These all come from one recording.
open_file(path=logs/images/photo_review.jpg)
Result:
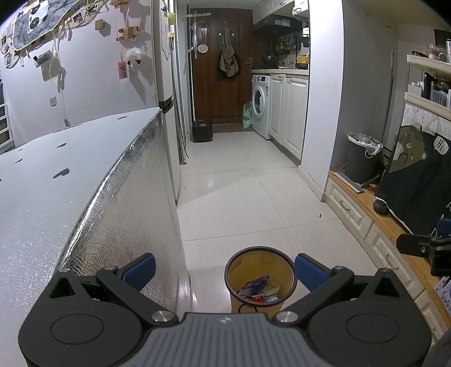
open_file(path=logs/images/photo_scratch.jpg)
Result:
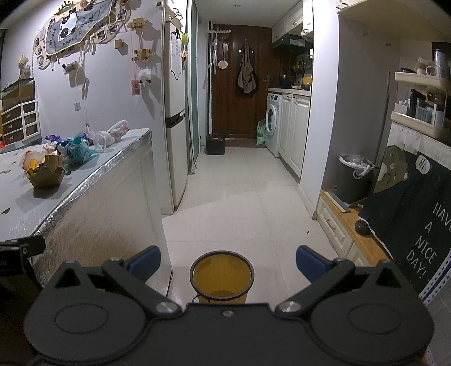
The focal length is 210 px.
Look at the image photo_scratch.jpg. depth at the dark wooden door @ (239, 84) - 297.0 centimetres.
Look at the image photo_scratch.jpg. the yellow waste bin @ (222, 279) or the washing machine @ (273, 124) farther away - The washing machine.
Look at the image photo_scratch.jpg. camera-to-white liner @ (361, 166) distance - 110.7 centimetres.
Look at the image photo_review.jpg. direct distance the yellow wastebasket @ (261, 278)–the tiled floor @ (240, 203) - 76.6 centimetres.
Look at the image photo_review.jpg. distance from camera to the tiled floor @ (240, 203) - 145.5 centimetres.
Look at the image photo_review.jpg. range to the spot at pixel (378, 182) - 109.4 centimetres.
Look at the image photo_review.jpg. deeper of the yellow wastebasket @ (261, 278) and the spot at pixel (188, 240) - The spot at pixel (188, 240).
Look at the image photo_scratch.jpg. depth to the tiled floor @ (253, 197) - 181.7 centimetres.
